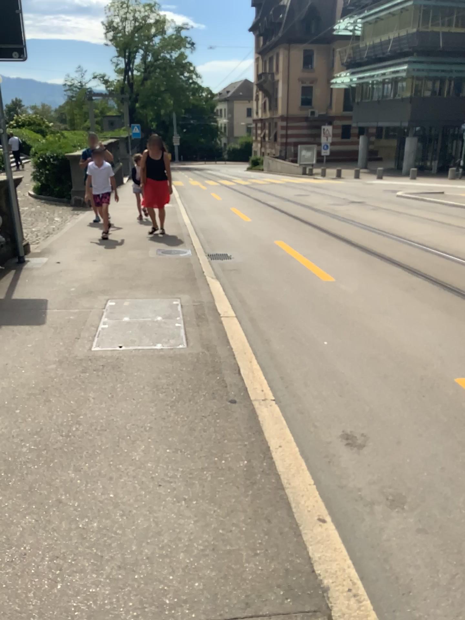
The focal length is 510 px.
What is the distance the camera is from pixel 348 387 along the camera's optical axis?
3496 millimetres

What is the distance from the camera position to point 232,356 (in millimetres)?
3836

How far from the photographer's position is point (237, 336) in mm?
4211

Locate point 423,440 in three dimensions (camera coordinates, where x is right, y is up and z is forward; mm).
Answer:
(1079, -772, 2852)

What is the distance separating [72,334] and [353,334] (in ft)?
7.86

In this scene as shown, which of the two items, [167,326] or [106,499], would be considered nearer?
[106,499]

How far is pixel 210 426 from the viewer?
112 inches

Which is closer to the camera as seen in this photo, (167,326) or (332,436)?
(332,436)

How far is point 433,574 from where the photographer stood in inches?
77.0

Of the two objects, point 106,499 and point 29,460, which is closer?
point 106,499

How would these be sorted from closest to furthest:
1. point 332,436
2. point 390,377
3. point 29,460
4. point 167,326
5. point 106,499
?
point 106,499 → point 29,460 → point 332,436 → point 390,377 → point 167,326

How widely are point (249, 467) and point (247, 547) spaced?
528 millimetres

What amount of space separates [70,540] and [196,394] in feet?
4.38

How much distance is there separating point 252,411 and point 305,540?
1.07m

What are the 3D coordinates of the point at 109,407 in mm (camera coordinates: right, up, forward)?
(-726, -614, 3012)

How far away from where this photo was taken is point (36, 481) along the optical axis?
7.63 feet

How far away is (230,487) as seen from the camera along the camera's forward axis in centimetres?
233

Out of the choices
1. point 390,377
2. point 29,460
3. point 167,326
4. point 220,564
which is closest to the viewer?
point 220,564

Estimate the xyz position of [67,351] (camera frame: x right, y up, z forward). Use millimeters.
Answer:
(-1245, -365, 3865)

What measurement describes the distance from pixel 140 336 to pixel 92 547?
92.8 inches

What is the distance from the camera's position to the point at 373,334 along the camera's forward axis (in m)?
4.42

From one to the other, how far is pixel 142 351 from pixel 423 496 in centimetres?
224

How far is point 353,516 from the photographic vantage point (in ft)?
7.42
